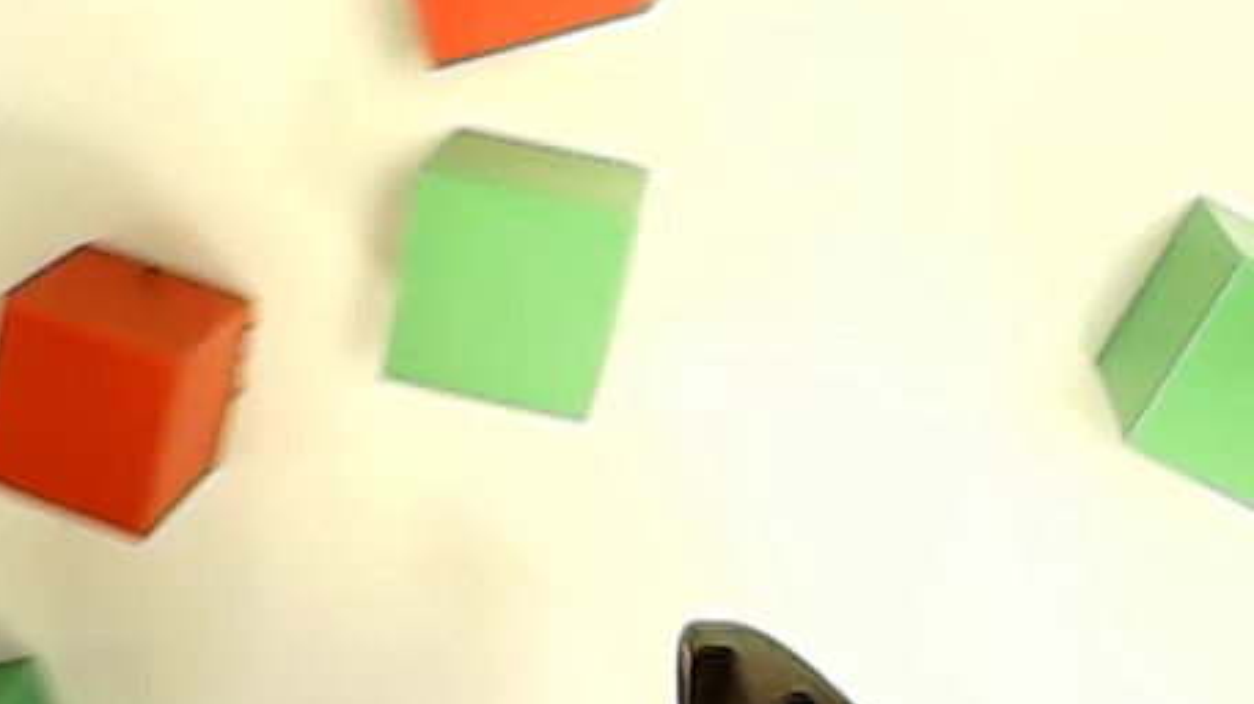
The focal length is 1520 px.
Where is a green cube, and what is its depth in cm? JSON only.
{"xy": [518, 229], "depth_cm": 14.7}
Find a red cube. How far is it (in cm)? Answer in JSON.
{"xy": [114, 380], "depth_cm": 15.1}
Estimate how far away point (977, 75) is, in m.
0.154
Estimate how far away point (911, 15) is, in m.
0.153
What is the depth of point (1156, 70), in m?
0.149
